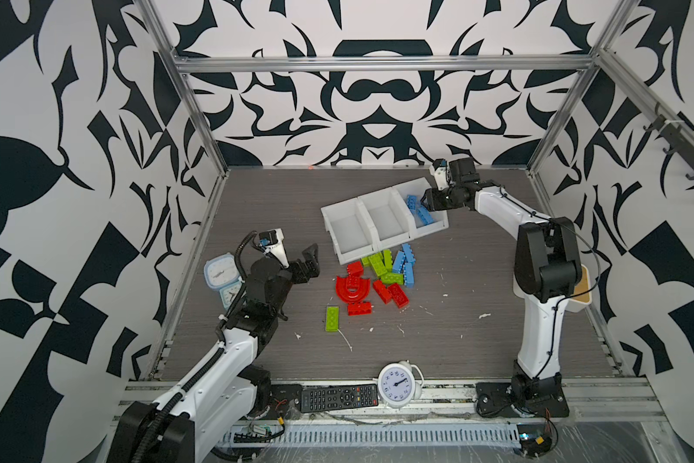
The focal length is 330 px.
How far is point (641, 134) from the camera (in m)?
0.806
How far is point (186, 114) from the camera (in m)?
1.065
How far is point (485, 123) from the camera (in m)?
1.157
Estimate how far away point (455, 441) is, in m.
0.714
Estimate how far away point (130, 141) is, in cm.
80.2
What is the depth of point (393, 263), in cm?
96.1
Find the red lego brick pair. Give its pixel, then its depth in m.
(393, 292), 0.912 m
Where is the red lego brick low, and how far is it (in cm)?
(363, 307), 88.8 cm
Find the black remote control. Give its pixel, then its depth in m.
(313, 398), 0.742 m
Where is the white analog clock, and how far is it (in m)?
(399, 383), 0.757 m
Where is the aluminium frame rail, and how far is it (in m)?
(177, 63), 0.939 m
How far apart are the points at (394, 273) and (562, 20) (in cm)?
82.8
